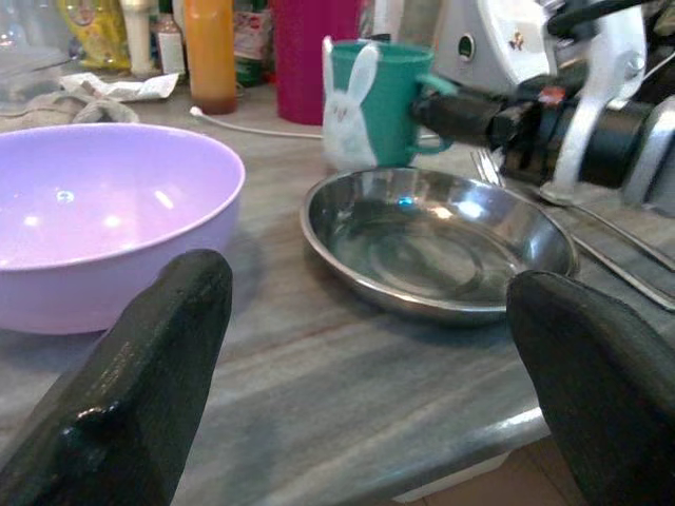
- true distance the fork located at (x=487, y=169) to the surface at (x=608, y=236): 11 centimeters
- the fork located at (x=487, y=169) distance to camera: 38 centimeters
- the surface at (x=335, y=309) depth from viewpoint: 22 centimeters
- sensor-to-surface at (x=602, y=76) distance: 21 centimeters
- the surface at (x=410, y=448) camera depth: 16 centimeters
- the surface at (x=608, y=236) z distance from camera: 32 centimeters
